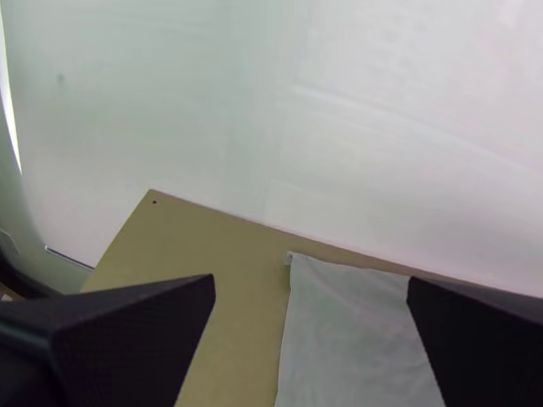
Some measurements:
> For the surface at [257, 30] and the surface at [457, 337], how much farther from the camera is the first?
Approximately 321mm.
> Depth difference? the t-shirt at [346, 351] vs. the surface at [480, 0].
Approximately 124mm.
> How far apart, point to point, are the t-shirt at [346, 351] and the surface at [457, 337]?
Approximately 389mm.
